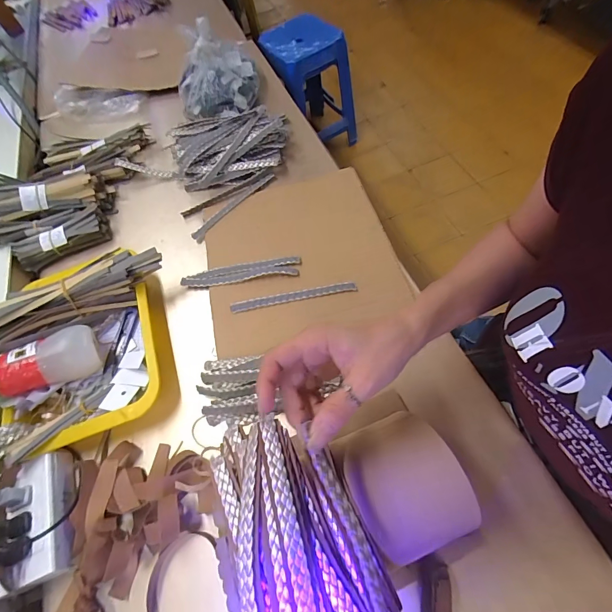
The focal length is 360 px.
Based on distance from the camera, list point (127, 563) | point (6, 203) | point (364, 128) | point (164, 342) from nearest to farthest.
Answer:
point (127, 563), point (164, 342), point (6, 203), point (364, 128)

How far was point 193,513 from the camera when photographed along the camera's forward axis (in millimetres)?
389

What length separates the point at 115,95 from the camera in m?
0.75

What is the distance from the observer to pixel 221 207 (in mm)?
575

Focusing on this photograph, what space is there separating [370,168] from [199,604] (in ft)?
5.04

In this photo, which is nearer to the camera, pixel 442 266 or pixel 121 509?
pixel 121 509

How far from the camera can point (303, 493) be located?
282mm

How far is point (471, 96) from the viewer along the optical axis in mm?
1636

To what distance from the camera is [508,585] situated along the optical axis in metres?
0.34

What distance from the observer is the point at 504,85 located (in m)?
1.60

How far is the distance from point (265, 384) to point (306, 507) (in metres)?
0.10

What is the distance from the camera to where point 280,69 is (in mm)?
1277

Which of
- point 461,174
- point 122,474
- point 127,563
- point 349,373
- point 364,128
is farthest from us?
point 364,128

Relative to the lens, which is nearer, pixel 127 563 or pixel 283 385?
pixel 283 385

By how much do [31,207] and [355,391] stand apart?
24.67 inches

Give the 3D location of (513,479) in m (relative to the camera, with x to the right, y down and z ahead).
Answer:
(0.207, 0.174, 0.376)

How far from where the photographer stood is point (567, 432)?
0.28 metres

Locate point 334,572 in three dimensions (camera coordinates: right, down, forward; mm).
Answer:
(19, 185, 255)

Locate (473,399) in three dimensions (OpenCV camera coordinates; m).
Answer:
(0.187, 0.106, 0.418)

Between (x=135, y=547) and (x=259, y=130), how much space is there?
58.8 cm

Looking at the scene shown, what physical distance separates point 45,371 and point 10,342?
0.06 metres

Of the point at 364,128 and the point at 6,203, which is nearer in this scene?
the point at 6,203

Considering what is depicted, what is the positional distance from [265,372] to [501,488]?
0.29 m
